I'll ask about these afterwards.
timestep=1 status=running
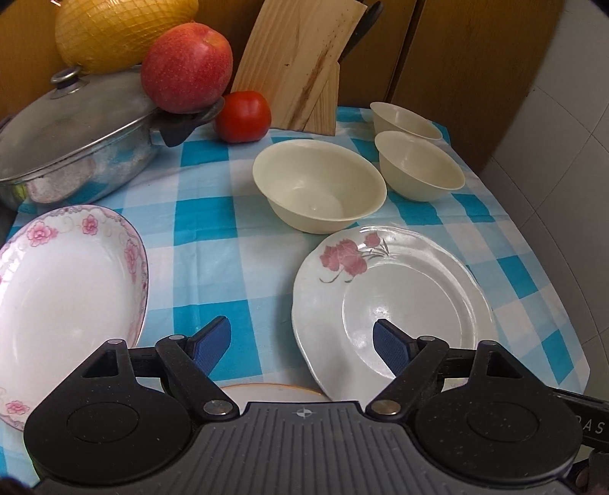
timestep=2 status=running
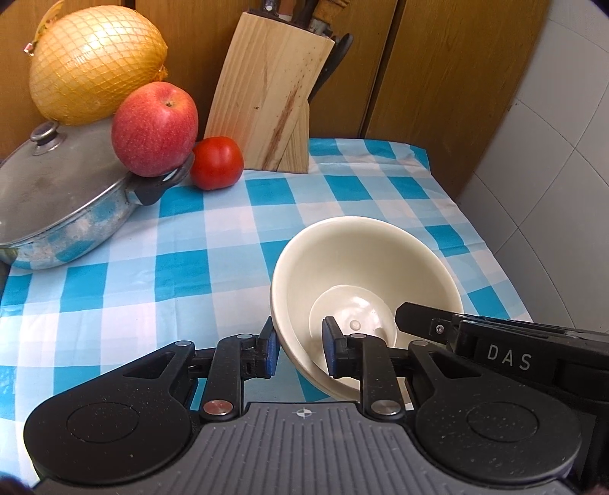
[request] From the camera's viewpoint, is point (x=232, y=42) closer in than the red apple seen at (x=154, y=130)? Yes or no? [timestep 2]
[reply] no
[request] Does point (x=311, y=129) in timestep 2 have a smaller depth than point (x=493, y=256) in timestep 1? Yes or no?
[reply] no
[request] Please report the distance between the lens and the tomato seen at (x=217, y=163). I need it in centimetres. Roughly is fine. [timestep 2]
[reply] 30
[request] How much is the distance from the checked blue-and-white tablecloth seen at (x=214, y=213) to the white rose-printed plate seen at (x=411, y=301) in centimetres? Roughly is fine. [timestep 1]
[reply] 18
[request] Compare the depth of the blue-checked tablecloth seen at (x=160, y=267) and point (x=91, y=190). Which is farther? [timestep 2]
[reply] blue-checked tablecloth seen at (x=160, y=267)
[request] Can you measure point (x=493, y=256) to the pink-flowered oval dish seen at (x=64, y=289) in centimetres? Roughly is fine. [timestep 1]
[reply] 42
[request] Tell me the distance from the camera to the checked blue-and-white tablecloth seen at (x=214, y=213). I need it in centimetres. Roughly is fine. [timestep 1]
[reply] 24
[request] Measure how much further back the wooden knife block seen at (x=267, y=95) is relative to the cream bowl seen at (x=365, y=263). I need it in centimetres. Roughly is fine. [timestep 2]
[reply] 12
